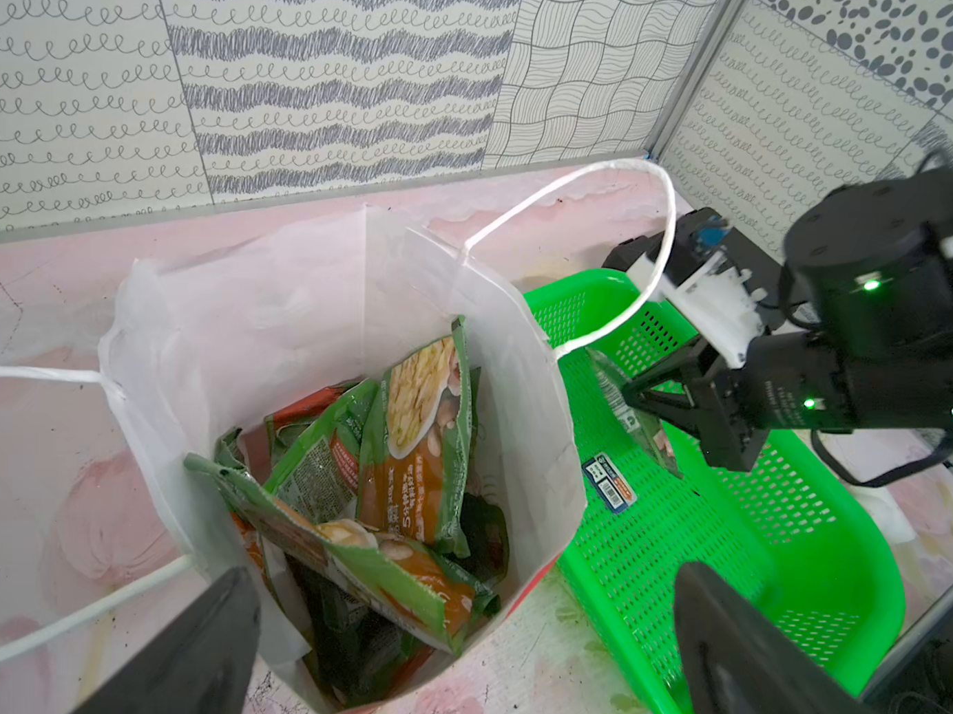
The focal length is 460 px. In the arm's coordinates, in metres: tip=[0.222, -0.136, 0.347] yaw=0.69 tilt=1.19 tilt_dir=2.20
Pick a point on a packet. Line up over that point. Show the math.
Packet: at (417, 426)
Where the gripper would land: (395, 709)
Offset right in the image ≈ -0.007 m, ignoring height (the point only appears right of the landing spot because of the viewpoint)
Offset up in the image ≈ 0.122 m
Image right, in the arm's axes = (cos(yaw), sin(yaw)) = (cos(0.69), sin(0.69)) = (0.771, 0.637)
Image up, in the arm's axes = (-sin(yaw), cos(yaw)) = (-0.637, 0.771)
Move = offset right × image right + offset up × image up = -0.007 × (0.771, 0.637) + 0.122 × (-0.637, 0.771) = (-0.083, 0.090) m
Target = tip + move = (0.222, -0.136) + (-0.083, 0.090) = (0.139, -0.046) m
Length of the move = √((-0.083)² + 0.090²) = 0.122 m
Lined up before the move (within 0.02 m)? 0.122 ≥ 0.02, so no
